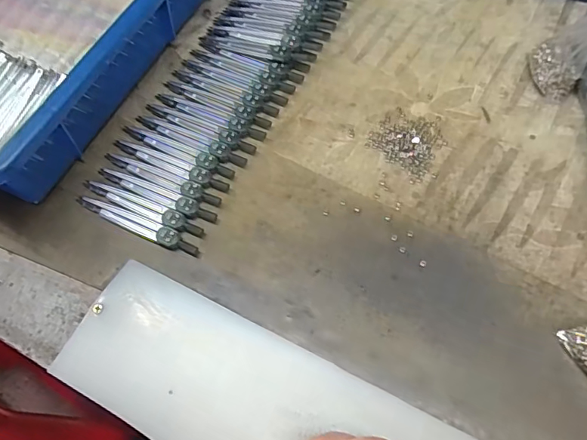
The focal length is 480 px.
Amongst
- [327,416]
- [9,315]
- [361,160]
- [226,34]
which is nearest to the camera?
[327,416]

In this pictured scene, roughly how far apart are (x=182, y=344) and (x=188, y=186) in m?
0.12

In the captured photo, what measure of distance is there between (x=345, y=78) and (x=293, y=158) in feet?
0.32

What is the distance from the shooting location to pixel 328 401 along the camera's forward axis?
307 millimetres

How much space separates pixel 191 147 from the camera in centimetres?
39.0

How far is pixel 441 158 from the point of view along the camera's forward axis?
39.5 centimetres

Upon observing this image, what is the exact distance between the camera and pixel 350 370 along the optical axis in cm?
32.2

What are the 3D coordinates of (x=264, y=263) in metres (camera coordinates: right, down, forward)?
(-0.023, 0.032, 0.355)

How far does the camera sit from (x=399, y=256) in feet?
1.18

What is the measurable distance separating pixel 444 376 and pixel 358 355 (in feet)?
0.18

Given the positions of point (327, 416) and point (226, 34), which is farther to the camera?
point (226, 34)

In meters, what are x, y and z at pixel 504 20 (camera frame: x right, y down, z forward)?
(0.194, -0.186, 0.456)

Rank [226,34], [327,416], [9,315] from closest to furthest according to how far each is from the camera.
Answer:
[327,416] < [9,315] < [226,34]

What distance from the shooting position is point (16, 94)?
0.36m

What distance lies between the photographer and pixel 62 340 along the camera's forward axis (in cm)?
32.4

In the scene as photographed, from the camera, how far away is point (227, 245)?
1.179 ft

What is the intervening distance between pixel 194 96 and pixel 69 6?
0.17m

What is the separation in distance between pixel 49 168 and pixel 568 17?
474 millimetres

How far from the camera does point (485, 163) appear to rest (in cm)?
39.2

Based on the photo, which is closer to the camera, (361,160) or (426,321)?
(426,321)

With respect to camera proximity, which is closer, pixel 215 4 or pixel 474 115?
pixel 474 115

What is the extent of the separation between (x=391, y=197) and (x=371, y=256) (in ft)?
0.18

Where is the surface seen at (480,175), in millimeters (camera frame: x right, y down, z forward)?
(144, -35, 387)
